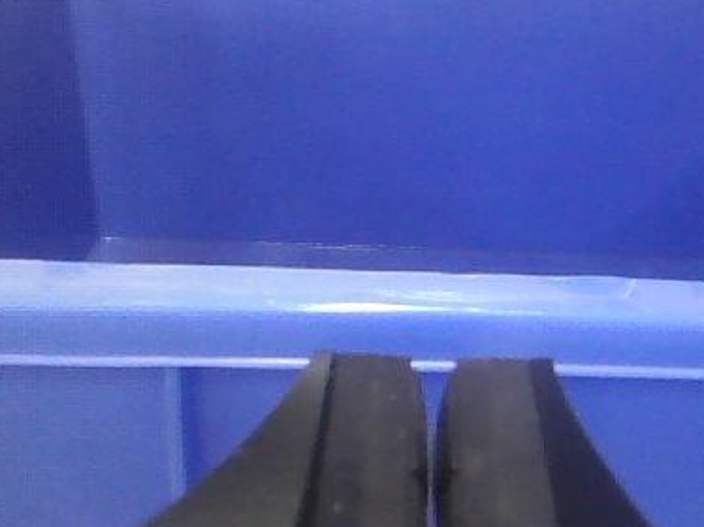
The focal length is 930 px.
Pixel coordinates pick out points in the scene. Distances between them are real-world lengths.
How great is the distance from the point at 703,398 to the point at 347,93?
0.339 metres

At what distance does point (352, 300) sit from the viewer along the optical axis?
0.178 m

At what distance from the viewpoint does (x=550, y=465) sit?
92mm

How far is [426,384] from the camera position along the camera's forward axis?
0.617 feet

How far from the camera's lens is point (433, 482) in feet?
0.313

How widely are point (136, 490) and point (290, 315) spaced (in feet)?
0.200

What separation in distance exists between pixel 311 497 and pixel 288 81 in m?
0.428

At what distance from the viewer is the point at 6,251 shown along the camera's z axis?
16.43 inches

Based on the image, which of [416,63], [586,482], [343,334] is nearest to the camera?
[586,482]

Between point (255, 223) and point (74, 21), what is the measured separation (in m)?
0.144

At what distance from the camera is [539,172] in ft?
1.690

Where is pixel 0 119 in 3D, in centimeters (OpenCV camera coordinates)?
(-14.9, -6.2, 40.3)

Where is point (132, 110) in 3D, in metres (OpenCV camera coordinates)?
(-0.119, -0.084, 0.507)

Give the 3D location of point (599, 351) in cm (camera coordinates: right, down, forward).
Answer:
(4.8, 1.7, 17.9)

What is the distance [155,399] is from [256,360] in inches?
1.01

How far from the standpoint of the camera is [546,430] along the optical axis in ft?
0.324

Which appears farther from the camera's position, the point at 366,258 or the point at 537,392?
the point at 366,258

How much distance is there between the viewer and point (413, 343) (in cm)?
17.8

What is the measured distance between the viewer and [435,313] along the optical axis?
0.176 metres

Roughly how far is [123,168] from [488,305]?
1.255 ft

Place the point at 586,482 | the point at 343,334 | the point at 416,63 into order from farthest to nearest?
1. the point at 416,63
2. the point at 343,334
3. the point at 586,482

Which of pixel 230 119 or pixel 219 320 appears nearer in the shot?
pixel 219 320

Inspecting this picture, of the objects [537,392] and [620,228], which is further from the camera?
[620,228]
